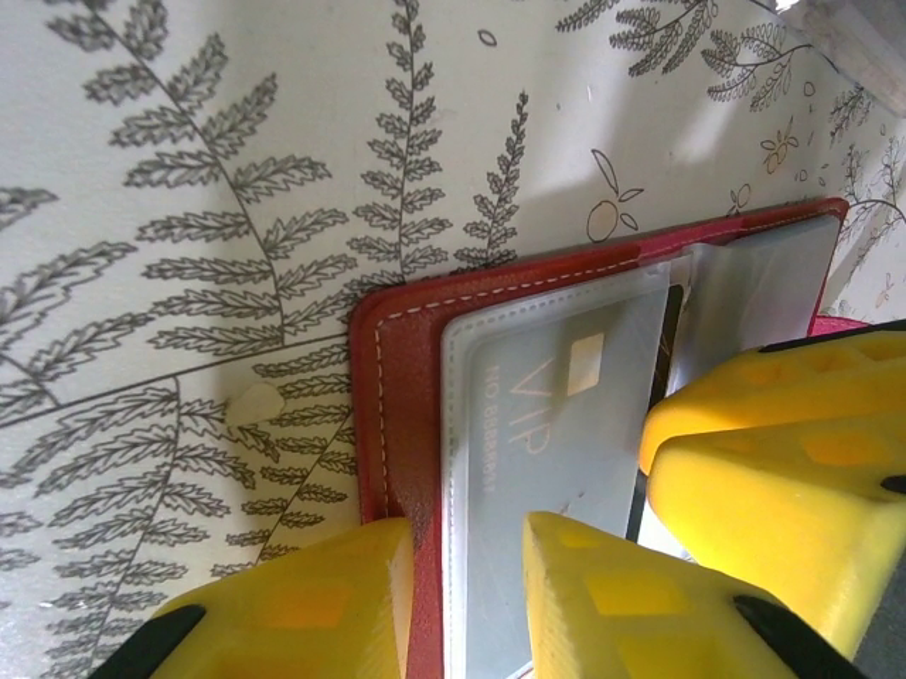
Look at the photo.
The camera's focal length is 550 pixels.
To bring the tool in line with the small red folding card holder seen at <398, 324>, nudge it left.
